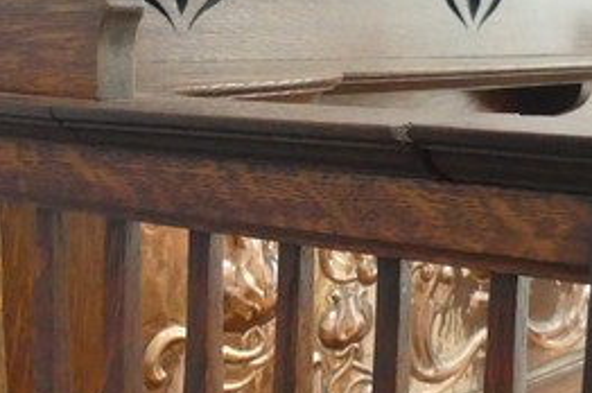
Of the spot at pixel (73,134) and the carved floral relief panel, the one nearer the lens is the spot at pixel (73,134).
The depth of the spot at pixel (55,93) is 100.0 cm.
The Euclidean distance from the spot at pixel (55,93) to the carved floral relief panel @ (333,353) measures 55.6 cm.
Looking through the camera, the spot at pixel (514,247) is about 87.9 cm away.
